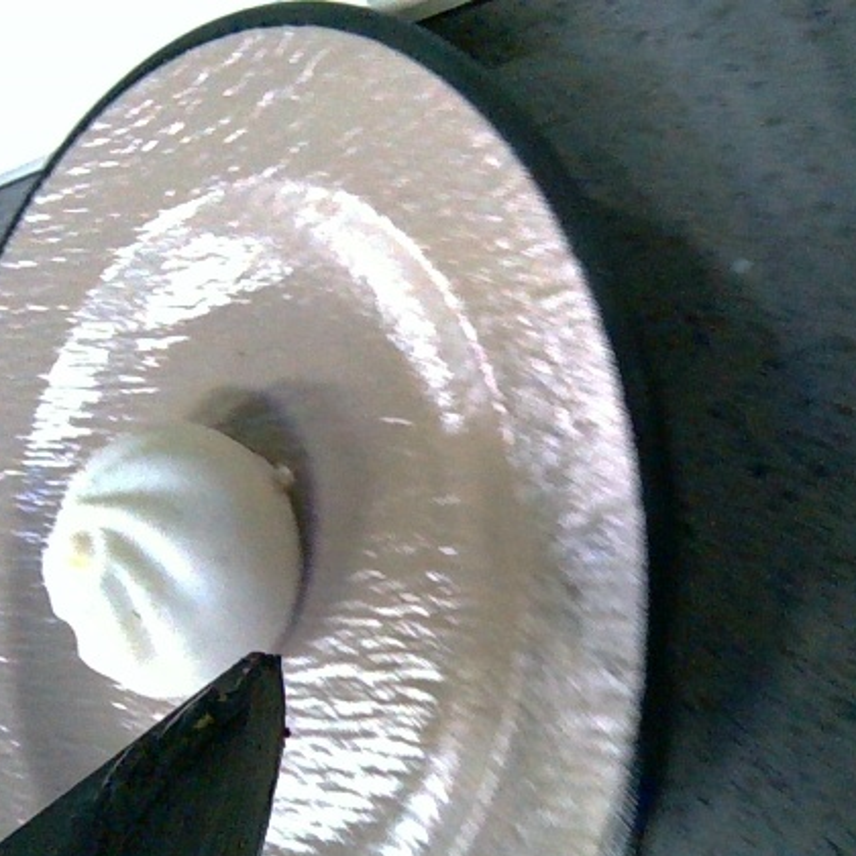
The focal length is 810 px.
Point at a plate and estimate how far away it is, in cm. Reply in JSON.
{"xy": [296, 245], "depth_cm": 16.9}
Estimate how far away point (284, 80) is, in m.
0.152
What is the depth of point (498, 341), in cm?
12.7
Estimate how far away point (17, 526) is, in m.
0.220
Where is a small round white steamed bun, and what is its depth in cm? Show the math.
Pixel: (170, 561)
Opposite edges: (60, 617), (286, 495)
Span in the image = sqrt((286 - 60)^2 + (617 - 495)^2) = 257 px
True span: about 5.0 cm
Distance = focal length * true span / span in the image = 810 * 5.0 / 257 = 15.8 cm
